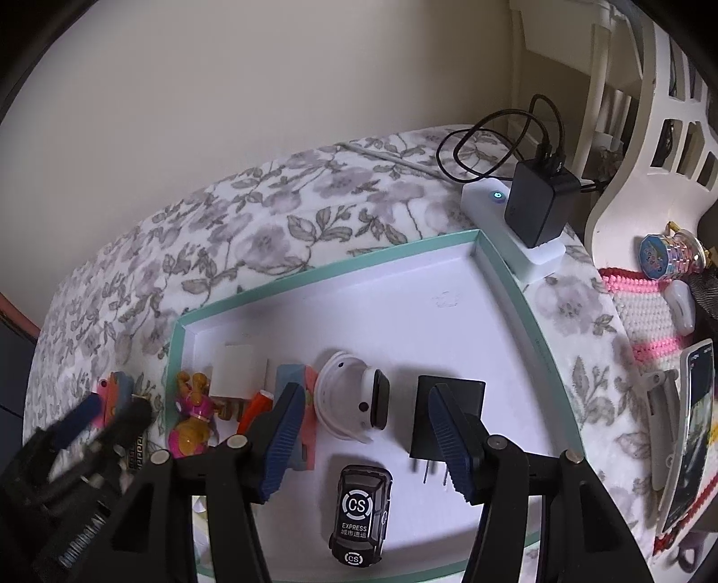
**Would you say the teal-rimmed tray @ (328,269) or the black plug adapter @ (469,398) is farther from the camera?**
That would be the teal-rimmed tray.

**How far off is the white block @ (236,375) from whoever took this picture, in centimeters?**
That's 18.6 centimeters.

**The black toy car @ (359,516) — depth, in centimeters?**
Depth: 12.6 centimeters.

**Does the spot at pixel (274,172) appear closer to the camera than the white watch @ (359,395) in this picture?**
no

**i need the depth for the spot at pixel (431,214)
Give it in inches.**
Around 10.4 inches.

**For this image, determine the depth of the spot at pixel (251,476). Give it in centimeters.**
Around 6.5 centimeters.

